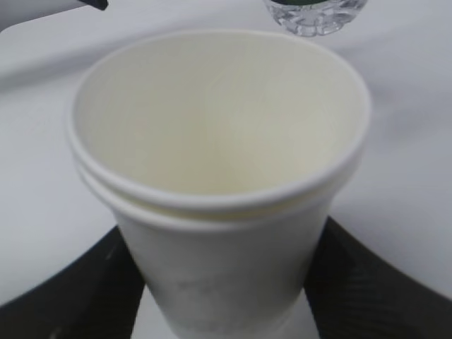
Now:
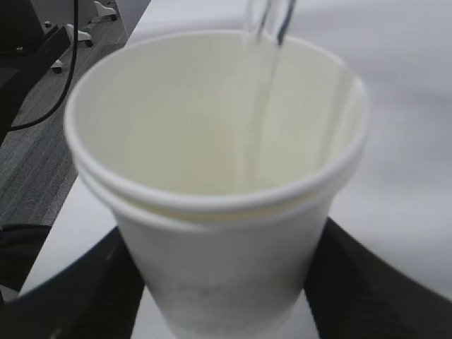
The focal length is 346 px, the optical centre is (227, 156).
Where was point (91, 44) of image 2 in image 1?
out of view
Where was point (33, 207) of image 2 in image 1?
out of view
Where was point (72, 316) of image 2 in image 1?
on the gripper
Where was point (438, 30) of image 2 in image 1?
[269, 27]
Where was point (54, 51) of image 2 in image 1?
out of view
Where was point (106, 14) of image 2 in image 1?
out of view
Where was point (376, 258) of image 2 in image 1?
on the gripper
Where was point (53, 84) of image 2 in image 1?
out of view
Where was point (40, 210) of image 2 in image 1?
out of view
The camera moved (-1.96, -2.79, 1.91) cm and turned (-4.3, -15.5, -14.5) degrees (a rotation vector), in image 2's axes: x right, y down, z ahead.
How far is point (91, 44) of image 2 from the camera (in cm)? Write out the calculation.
Same point in image 1: out of view, so can't triangulate
Depth by eye ≈ 286.4 cm
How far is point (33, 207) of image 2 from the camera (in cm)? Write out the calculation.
Same point in image 1: out of view, so can't triangulate
Depth by eye ≈ 144.7 cm
